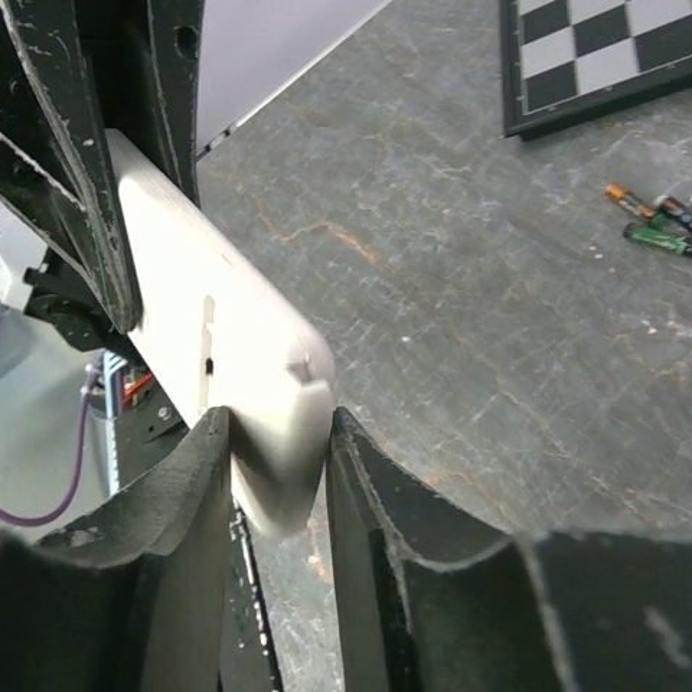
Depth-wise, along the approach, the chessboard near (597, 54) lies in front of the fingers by 0.34 m.
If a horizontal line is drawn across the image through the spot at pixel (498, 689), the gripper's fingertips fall above it.
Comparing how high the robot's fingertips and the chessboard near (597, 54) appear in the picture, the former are lower.
